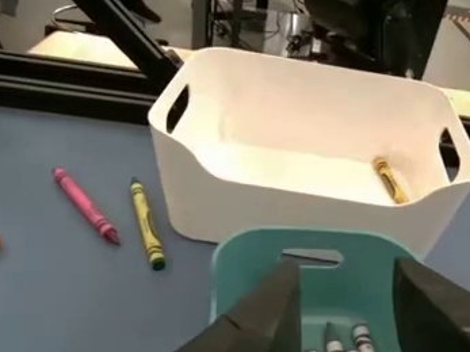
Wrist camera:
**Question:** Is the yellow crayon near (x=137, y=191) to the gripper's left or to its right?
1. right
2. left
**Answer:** 2

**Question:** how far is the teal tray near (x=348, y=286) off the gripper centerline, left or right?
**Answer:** Right by 15 mm

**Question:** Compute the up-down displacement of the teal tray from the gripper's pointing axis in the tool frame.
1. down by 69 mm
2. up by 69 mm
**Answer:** 1

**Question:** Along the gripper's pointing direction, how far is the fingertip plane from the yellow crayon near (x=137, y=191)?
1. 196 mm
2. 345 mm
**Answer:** 1

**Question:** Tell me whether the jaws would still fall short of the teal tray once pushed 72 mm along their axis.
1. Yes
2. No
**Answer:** 1

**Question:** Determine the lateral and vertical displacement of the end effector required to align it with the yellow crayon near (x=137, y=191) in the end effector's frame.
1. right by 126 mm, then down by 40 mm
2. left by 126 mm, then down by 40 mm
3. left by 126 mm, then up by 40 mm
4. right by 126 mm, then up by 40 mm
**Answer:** 2

